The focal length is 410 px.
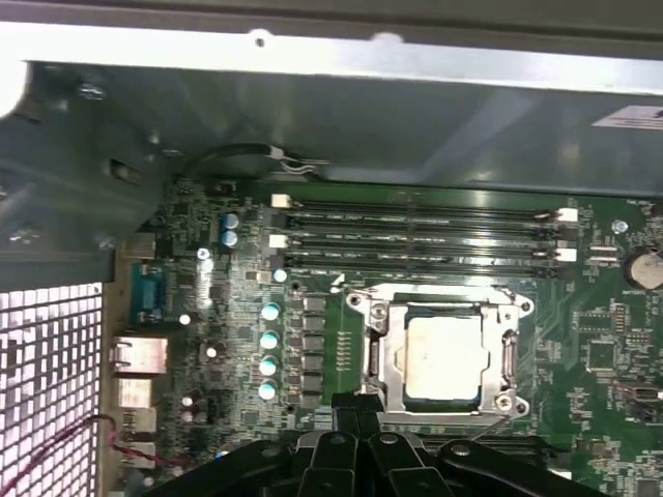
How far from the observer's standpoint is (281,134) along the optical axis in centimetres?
16.1

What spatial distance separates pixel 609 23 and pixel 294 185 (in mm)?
166

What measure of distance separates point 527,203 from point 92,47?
0.22 meters

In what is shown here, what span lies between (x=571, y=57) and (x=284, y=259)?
0.502 ft

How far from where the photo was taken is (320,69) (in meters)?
0.07

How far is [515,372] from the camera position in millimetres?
223

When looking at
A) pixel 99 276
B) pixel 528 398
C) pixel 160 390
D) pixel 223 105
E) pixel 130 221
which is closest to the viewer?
pixel 223 105

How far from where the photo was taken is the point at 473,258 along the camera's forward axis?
8.92 inches

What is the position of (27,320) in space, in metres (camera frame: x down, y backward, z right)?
(0.023, -0.139, -0.104)

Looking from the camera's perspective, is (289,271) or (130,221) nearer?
(130,221)

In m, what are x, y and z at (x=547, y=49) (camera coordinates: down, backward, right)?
(-0.038, -0.076, 0.040)

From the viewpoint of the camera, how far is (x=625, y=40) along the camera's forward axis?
0.250 ft

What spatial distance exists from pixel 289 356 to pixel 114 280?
96 millimetres

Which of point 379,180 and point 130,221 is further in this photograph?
point 379,180

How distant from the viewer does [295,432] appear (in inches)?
8.81

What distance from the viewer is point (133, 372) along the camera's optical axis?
19.3 centimetres

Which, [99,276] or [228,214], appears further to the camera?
[228,214]

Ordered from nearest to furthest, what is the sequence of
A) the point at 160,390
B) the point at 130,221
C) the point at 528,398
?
the point at 130,221 → the point at 160,390 → the point at 528,398

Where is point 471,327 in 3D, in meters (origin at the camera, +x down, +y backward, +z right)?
(0.040, -0.219, 0.075)

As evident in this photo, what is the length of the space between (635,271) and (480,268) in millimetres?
87

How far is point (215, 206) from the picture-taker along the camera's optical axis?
0.23 meters

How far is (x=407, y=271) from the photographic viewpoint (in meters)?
0.23

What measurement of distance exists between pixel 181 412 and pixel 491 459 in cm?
16.8
